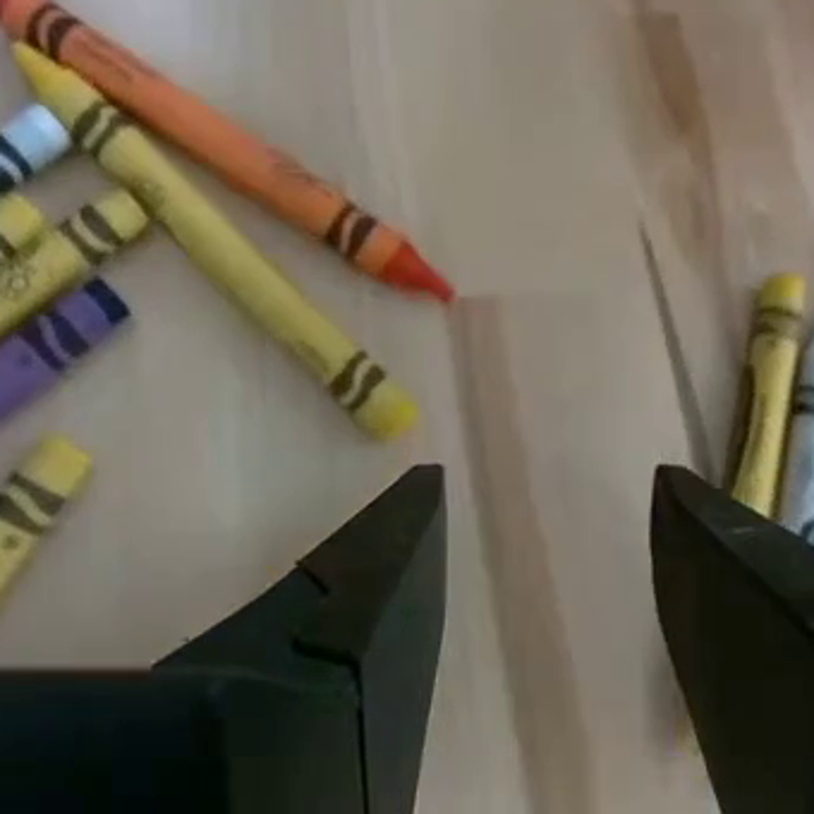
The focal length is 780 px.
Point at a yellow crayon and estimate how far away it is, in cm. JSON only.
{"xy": [104, 132], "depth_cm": 12.9}
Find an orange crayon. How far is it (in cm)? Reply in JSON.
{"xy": [264, 175], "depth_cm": 13.4}
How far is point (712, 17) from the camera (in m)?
0.179
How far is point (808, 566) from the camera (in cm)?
7.6
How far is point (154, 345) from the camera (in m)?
0.127
